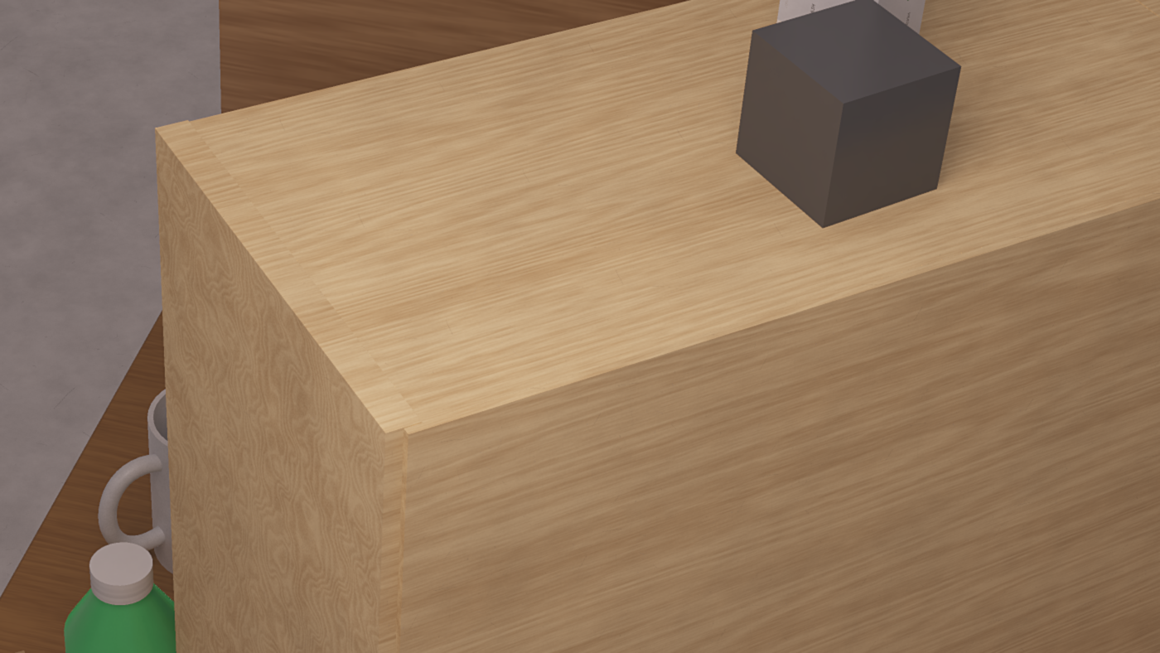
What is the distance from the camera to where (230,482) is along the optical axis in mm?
1037

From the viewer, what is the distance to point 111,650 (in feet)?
3.900

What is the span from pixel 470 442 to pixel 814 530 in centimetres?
20.2

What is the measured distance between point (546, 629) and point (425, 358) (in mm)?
137

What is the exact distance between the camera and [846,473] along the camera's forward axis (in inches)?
39.85

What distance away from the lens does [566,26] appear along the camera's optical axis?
156.7 cm

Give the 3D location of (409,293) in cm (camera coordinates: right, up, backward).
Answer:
(-6.4, 1.2, -92.6)

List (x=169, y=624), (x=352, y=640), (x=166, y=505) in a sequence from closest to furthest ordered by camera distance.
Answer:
(x=352, y=640), (x=169, y=624), (x=166, y=505)

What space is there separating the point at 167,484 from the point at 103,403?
1219mm

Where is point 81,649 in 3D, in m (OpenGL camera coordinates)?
(-0.242, -0.157, -1.194)

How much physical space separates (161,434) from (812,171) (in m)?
0.530

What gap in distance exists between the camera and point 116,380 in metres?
2.565

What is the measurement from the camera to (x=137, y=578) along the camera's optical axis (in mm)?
1179

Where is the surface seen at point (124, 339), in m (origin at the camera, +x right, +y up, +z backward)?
(-0.485, -0.014, -2.619)

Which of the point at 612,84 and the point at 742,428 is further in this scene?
the point at 612,84

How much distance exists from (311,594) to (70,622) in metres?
0.267

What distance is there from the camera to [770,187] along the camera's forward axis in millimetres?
999

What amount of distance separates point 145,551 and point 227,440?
0.625 ft

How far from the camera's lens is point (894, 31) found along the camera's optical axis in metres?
0.987

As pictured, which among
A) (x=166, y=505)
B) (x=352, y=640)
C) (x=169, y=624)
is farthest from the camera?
(x=166, y=505)

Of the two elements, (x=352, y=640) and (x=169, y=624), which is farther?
(x=169, y=624)

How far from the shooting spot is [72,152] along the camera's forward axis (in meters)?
2.881

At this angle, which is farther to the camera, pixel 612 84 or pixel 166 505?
pixel 166 505
